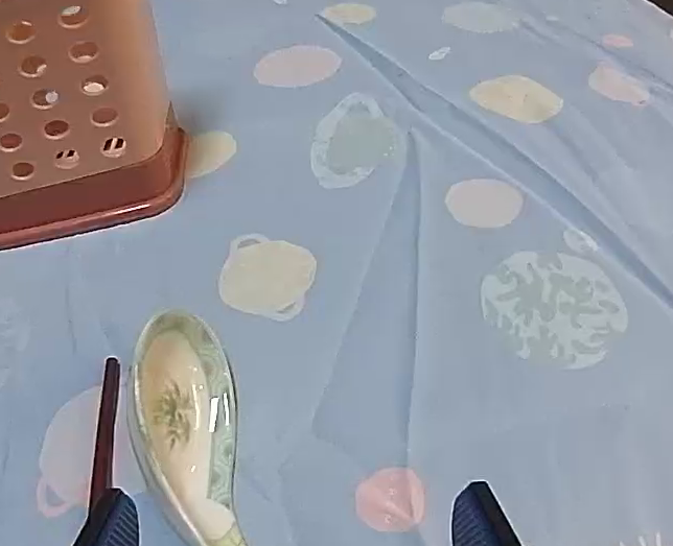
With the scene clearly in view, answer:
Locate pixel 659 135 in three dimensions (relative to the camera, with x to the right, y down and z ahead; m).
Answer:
(0.156, -0.070, 0.282)

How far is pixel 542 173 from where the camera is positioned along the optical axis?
26.0 cm

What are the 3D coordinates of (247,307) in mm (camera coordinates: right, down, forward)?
(-30, 11, 216)

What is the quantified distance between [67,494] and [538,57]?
1.030 ft

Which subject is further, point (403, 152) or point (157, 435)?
point (403, 152)

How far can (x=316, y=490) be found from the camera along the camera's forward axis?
0.168 metres

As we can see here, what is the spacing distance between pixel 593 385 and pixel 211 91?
233 millimetres

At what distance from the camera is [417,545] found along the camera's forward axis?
0.509 ft

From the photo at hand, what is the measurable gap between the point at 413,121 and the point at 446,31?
0.106 metres

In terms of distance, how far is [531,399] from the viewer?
0.607 ft

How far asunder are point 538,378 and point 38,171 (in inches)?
7.73

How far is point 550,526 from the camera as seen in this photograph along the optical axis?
0.156 metres

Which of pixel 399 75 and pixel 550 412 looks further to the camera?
pixel 399 75

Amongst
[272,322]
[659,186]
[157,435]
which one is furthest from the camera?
[659,186]

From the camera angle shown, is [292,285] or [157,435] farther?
[292,285]

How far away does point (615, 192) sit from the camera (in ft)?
0.826

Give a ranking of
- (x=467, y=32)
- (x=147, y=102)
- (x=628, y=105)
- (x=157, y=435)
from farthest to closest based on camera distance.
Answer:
(x=467, y=32)
(x=628, y=105)
(x=147, y=102)
(x=157, y=435)

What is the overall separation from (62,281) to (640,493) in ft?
0.690

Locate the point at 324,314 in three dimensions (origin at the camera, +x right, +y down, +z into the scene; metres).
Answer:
(-0.004, 0.014, 0.211)

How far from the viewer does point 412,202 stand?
0.249 meters

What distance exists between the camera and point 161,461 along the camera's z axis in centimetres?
16.1

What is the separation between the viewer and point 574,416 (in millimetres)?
180
